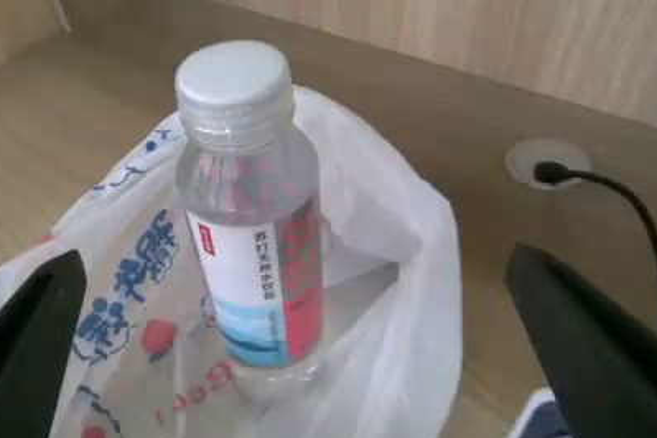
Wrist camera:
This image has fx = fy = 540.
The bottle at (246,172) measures five centimetres across.
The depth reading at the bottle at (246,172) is twenty centimetres.
